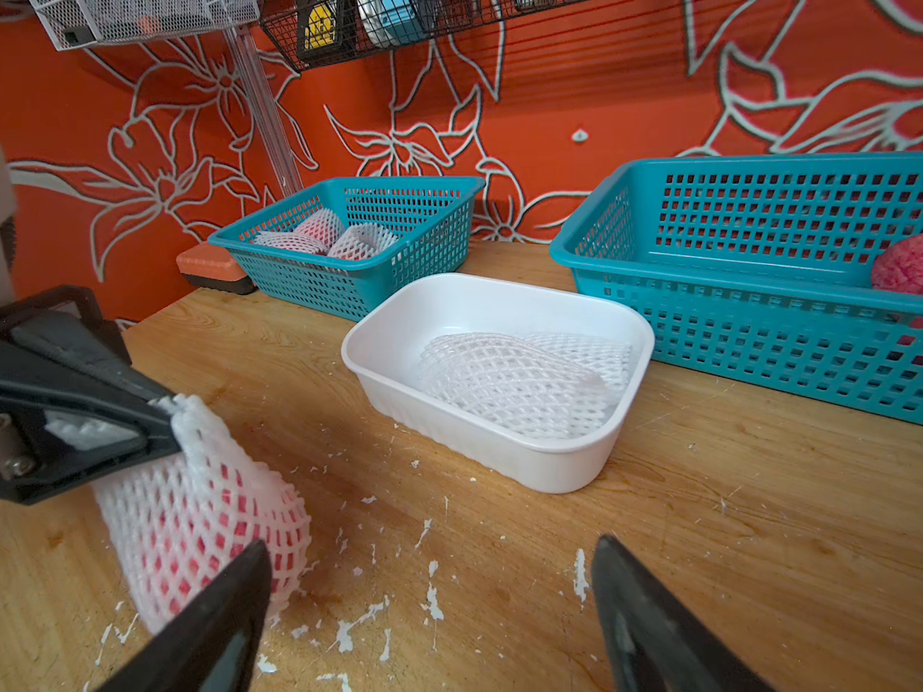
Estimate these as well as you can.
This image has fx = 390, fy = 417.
(1) How much approach distance remains between the fingertips and the white tray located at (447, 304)?
Solution: 35.4cm
(2) Could you work out how far sideways the hand needs to shift to line up with the white tray?
Solution: right 1.2cm
